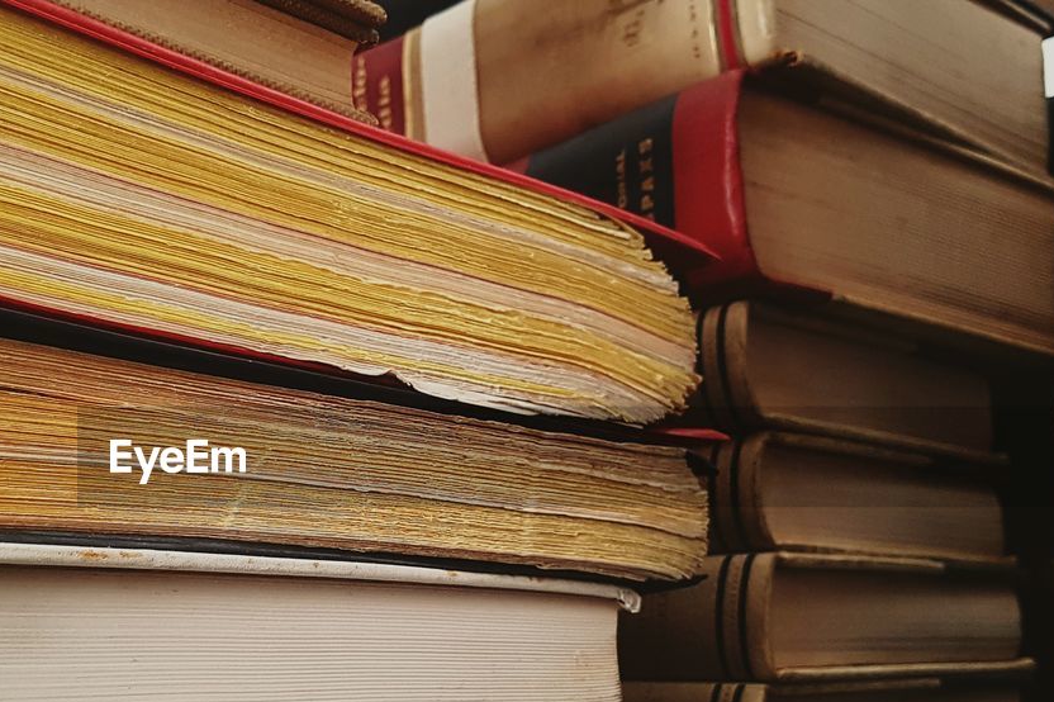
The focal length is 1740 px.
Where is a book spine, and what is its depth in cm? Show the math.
Pixel: (668, 171)
Endpoints: (580, 134), (746, 209)
Size in the image = sqrt((746 - 580)**2 + (209 - 134)**2) = 182 px
Physical size ~ 6.2 cm
Depth = focal length * physical size / size in the image = 1740 * 6.2 / 182 = 59.3 cm
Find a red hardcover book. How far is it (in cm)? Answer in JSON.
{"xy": [834, 212], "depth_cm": 61.8}
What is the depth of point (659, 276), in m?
0.526
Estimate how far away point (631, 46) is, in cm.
64.5
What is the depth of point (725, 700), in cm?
58.5
